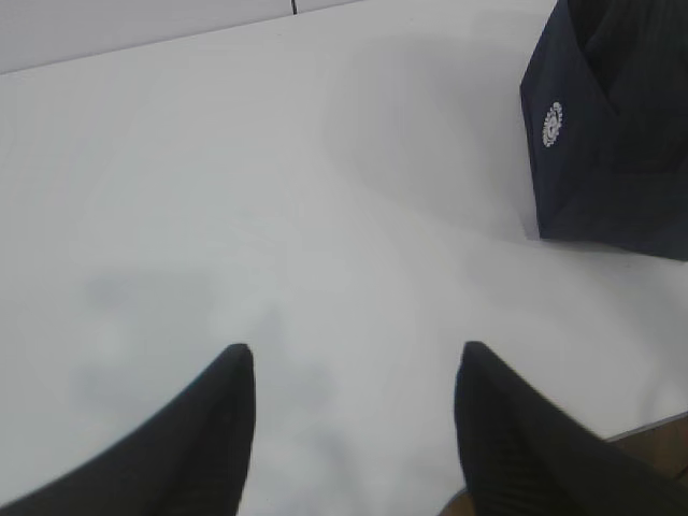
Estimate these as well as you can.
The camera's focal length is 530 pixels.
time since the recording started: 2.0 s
**Which one is closer to the lens, the lunch bag near column 618, row 129 or the spot at pixel column 231, row 464, in this image?**
The spot at pixel column 231, row 464

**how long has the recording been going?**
it's been going for 2.0 s.

**Quick one: depth of the spot at pixel column 38, row 259 (m)?**
0.483 m

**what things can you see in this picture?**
there's a white tabletop, a dark bag or fabric box with a pale round emblem, two dark gripper fingers and a bit of brown floor.

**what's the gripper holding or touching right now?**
it isn't holding anything, and there's just empty space between its fingers.

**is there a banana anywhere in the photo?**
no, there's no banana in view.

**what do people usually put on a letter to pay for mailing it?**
a postage stamp

**depth of the spot at pixel column 190, row 234
Report lengths in m.**
0.487 m

